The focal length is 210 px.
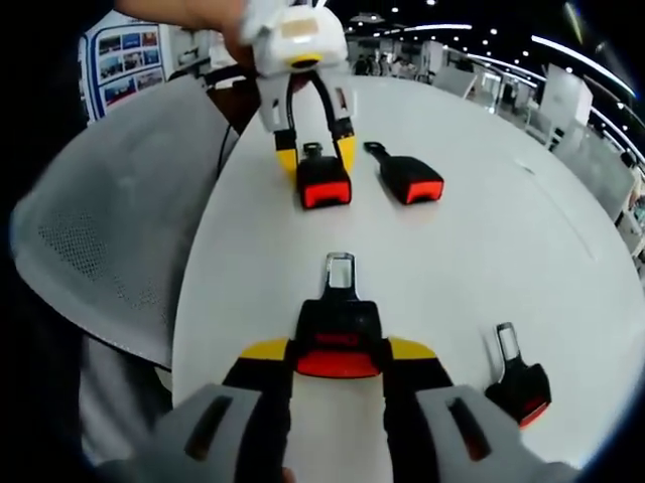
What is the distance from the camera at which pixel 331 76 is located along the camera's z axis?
16.0cm

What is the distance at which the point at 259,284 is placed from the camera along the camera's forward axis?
15.9 centimetres

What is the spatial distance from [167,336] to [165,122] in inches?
10.82

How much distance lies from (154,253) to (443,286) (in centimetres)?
26.5

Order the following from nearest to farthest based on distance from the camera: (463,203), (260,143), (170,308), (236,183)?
(170,308), (463,203), (236,183), (260,143)

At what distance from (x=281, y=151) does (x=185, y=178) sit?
0.149 m

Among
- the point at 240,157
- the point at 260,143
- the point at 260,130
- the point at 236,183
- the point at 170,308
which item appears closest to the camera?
the point at 170,308

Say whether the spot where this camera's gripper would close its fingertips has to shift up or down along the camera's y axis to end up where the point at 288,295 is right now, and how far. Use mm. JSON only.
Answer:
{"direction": "up", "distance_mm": 26}

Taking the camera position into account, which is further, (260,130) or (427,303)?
(260,130)

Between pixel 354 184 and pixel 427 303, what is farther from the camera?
pixel 354 184

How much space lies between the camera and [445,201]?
0.214 metres

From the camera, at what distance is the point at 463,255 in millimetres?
167

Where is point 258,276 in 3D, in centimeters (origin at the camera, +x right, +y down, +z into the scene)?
(-5.7, 2.3, 16.4)

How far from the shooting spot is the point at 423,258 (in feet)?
0.550

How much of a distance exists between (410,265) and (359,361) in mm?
93

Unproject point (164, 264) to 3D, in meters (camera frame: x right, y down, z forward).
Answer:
(-0.167, 0.017, 0.168)

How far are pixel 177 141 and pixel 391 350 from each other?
0.344 metres

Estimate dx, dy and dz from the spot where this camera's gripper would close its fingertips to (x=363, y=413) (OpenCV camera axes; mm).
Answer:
(16, 38, -27)

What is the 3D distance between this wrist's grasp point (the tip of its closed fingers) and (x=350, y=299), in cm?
3.1

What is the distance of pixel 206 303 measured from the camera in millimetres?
149

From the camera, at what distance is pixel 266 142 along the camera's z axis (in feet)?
1.114

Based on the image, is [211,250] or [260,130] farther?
[260,130]

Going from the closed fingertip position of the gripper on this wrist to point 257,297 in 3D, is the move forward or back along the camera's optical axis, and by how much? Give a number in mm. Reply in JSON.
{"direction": "forward", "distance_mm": 27}

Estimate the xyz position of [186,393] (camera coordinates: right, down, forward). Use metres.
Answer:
(-0.103, 0.106, 0.100)

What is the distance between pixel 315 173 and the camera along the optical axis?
0.201 m

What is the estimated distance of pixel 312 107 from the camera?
0.494m
